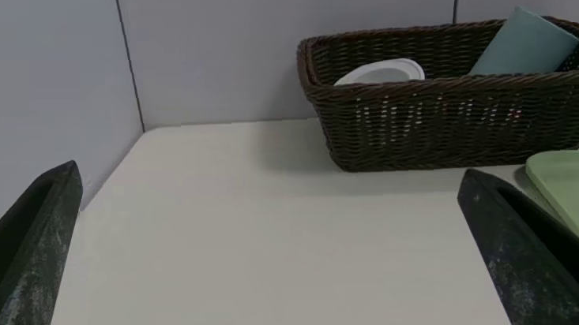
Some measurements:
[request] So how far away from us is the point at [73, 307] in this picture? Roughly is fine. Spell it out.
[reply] three hundred fifty-nine millimetres
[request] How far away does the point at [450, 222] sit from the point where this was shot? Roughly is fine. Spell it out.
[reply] four hundred thirty-eight millimetres
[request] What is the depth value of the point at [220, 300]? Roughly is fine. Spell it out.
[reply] three hundred sixty millimetres
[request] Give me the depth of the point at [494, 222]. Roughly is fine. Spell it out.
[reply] one hundred fourteen millimetres
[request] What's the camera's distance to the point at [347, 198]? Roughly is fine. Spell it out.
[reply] four hundred eighty-five millimetres
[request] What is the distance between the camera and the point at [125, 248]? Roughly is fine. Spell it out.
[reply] four hundred twenty-seven millimetres
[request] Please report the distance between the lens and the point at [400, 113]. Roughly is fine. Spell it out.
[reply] four hundred seventy-five millimetres
